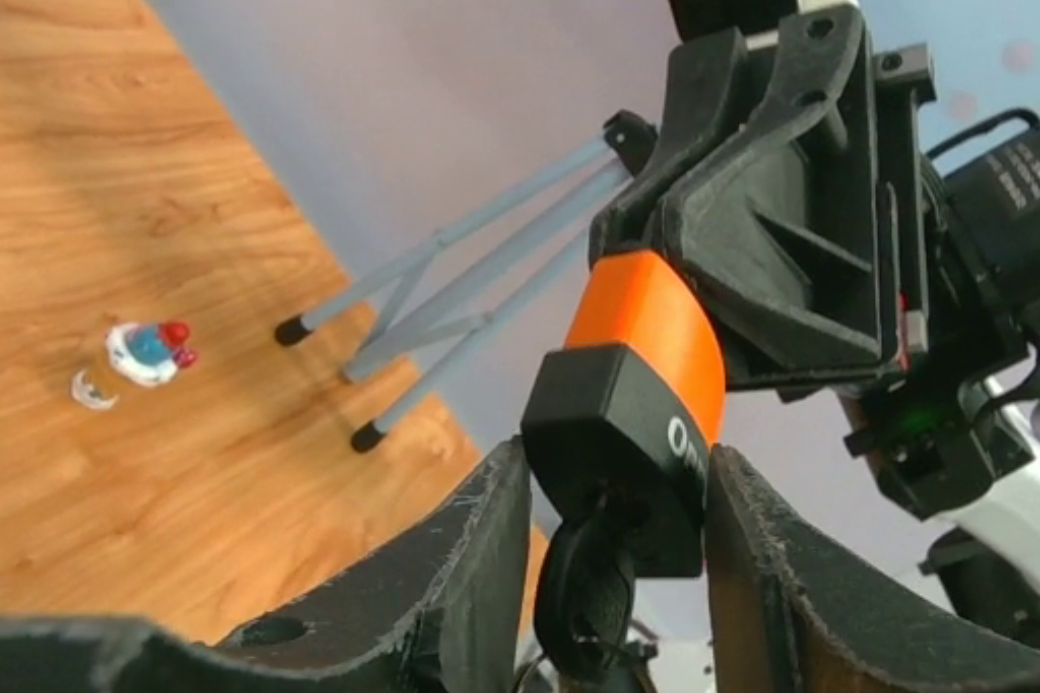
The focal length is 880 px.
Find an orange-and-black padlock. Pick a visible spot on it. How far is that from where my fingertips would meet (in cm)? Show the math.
Where the fingertips would meet: at (618, 461), depth ~ 14.9 cm
Orange-and-black padlock: at (636, 350), depth ~ 14.2 cm
Forward = object depth - fingertip depth = 14.2 - 14.9 = -0.7 cm
Right of the fingertips ~ 0.3 cm
Down from the fingertips ~ -1.9 cm
Total distance = sqrt(forward**2 + right**2 + down**2) = sqrt((-0.7)**2 + 0.3**2 + (-1.9)**2) = 2.0 cm
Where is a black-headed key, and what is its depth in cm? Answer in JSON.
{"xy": [583, 590], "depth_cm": 13.1}
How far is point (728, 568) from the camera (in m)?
0.11
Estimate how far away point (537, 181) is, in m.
0.62
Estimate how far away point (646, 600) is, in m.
0.91
